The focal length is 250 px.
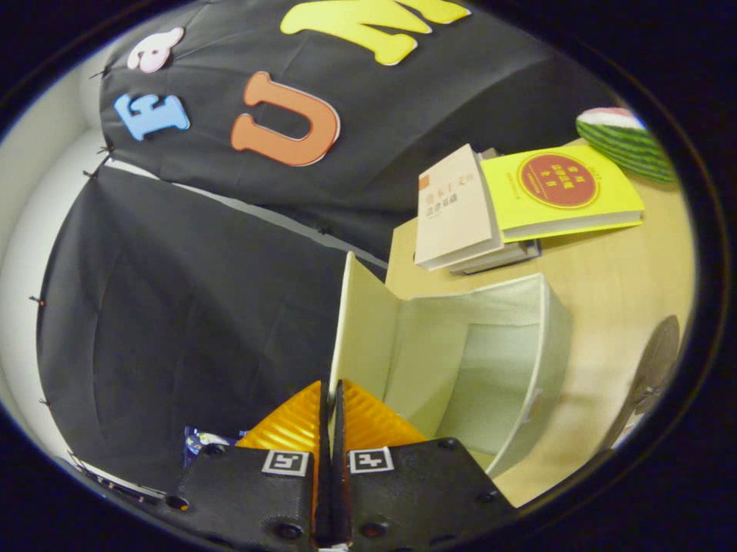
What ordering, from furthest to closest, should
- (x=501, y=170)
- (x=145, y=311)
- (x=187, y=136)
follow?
(x=145, y=311), (x=187, y=136), (x=501, y=170)

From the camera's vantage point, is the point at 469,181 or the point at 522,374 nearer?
the point at 522,374

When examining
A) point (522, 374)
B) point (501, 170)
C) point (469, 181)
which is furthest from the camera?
point (469, 181)

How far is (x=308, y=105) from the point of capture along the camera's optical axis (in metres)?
0.49

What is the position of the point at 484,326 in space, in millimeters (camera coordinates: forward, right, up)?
(383, 201, -96)

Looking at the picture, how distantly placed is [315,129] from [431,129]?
0.32 metres

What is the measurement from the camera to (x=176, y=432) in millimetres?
579

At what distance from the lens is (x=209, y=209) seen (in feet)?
2.77

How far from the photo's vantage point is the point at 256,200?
893 millimetres

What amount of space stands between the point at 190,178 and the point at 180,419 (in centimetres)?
119.6

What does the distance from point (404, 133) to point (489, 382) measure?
646 millimetres

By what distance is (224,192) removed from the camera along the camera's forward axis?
84.5 centimetres

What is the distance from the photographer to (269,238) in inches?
36.69

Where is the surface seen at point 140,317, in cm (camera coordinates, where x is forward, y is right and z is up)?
(64.8, -88.2, -18.8)

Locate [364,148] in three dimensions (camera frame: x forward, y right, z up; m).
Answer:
(0.606, 0.004, 0.409)

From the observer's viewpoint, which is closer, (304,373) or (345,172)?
(345,172)

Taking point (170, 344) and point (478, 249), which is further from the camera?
point (170, 344)

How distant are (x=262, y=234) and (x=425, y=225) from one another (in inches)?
27.31

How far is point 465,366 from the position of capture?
1.216ft

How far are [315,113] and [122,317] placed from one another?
42.92 inches

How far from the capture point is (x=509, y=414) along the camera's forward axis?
265mm

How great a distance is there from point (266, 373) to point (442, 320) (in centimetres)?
86.9

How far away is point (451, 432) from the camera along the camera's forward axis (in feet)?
1.03
